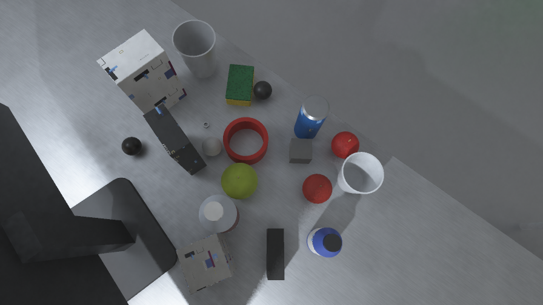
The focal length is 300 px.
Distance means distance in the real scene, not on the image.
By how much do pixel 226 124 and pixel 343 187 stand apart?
29.2 cm

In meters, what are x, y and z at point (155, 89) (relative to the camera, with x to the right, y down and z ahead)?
(-0.229, -0.125, 0.599)

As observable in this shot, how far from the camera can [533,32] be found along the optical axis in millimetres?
1638

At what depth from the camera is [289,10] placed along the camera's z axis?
63.15 inches

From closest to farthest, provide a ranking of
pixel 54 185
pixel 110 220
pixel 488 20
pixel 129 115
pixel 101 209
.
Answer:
pixel 54 185 → pixel 110 220 → pixel 101 209 → pixel 129 115 → pixel 488 20

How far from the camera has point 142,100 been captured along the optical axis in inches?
23.47

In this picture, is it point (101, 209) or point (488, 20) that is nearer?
point (101, 209)

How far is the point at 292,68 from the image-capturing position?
1.515m

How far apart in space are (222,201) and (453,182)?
4.199 ft

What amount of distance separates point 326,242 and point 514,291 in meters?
0.439

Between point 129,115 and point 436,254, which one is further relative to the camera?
point 129,115

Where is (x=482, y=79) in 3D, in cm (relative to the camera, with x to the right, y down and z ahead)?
(107.4, -37.2, 154.8)

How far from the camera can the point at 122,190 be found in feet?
2.064

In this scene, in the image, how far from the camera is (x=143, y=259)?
59.6cm

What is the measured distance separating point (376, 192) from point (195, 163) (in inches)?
15.38

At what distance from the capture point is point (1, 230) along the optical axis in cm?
34.5

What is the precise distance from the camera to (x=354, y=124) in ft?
4.762
